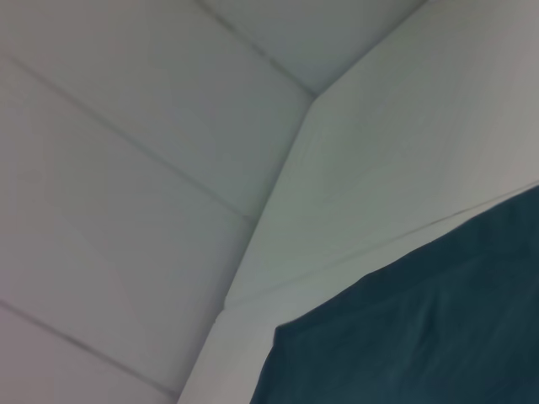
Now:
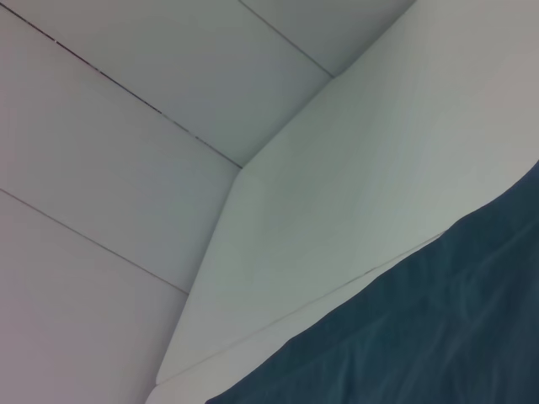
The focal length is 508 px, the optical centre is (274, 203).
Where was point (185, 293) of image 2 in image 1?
[255, 220]
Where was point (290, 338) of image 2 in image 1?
[367, 273]
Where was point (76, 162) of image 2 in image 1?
[154, 84]
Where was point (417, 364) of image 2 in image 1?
[512, 311]
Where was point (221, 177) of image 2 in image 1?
[294, 106]
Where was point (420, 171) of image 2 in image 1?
[527, 107]
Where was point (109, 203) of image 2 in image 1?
[184, 127]
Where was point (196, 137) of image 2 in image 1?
[271, 63]
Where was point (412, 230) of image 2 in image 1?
[513, 171]
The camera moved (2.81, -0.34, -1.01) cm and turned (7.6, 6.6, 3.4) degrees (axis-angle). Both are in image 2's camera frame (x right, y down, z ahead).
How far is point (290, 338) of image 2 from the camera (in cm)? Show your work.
Match in image 1: (367, 273)
Lens distortion: small
With the camera's turn undone = (367, 273) rotated by (-7.6, -6.6, -3.4) degrees = (315, 338)
Disparity in x = 315 - 290 = 25 px
Pixels from centre = 315 - 274 = 41 px
Depth = (focal length · move right - pixels from centre · move ahead) / disparity = (508 · 2.81 - 41 · (-1.01)) / 25 = (1427.48 - (-41.41)) / 25 = 1468.89 / 25 = 58.8 cm
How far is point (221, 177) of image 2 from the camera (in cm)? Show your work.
Match in image 1: (294, 106)
Lens distortion: small
With the camera's turn undone = (294, 106) rotated by (-7.6, -6.6, -3.4) degrees = (232, 175)
Disparity in x = 232 - 221 = 11 px
Pixels from centre = 232 - 274 = -42 px
Depth = (focal length · move right - pixels from centre · move ahead) / disparity = (508 · 2.81 - (-42) · (-1.01)) / 11 = (1427.48 - 42.42) / 11 = 1385.06 / 11 = 125.9 cm
